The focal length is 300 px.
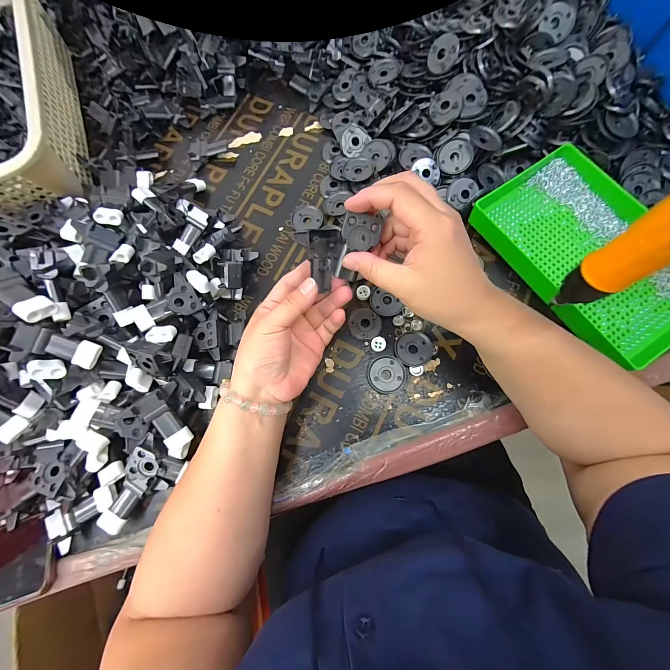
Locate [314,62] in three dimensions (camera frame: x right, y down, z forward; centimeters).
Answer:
(-3.0, -39.9, 43.4)

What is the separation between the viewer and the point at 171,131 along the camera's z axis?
1.525 ft

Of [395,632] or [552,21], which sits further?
[552,21]

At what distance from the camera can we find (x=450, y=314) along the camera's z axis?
238 mm

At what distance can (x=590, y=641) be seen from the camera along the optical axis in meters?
0.15

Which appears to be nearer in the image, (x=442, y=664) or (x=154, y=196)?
(x=442, y=664)

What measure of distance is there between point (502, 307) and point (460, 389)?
14.1cm

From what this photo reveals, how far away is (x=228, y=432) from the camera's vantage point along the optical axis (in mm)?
263

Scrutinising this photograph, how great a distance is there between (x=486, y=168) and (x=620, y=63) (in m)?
0.18

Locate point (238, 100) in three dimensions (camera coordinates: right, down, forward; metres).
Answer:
(-0.153, -0.373, 0.472)

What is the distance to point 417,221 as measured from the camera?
211 mm

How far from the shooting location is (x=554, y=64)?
0.34m

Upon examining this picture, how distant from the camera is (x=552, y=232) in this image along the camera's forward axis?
36.8 centimetres

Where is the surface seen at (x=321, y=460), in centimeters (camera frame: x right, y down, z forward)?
(-1.6, 14.1, 33.4)

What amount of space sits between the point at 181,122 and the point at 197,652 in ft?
2.06

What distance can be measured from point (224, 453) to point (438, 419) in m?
0.23

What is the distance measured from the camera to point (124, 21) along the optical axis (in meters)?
0.41

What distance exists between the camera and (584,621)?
15.6cm

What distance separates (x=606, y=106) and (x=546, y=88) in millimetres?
95

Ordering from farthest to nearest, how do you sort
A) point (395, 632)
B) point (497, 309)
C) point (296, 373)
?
point (296, 373) → point (497, 309) → point (395, 632)

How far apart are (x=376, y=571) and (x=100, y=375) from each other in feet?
1.05

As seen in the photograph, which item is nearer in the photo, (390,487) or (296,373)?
(296,373)

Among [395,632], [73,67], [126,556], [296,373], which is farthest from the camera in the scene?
[73,67]
